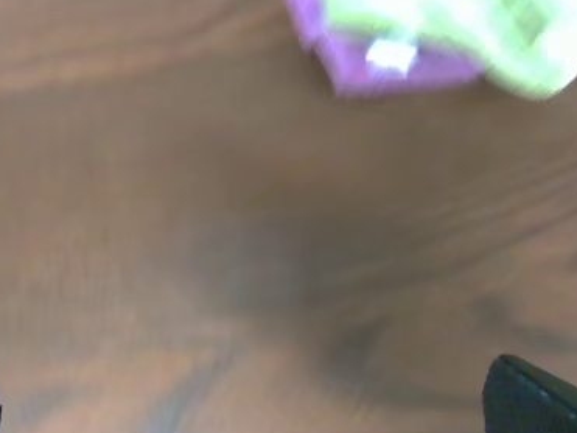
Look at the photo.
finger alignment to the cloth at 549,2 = Right 16.0 centimetres; up 6.2 centimetres.
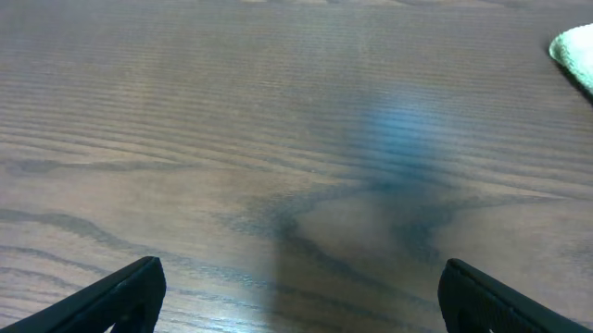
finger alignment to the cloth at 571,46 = Right 20.9 centimetres; up 5.5 centimetres.
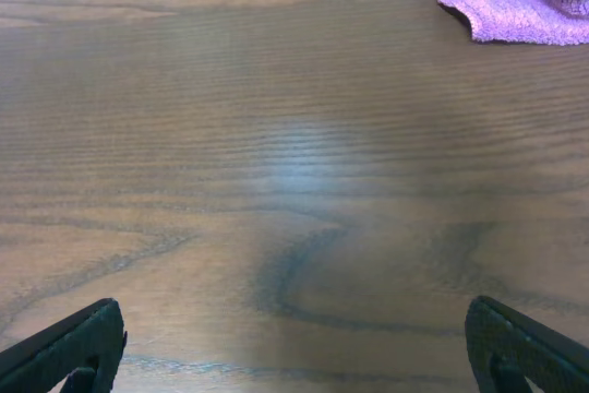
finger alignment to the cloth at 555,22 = Right 17.1 centimetres; up 7.9 centimetres.
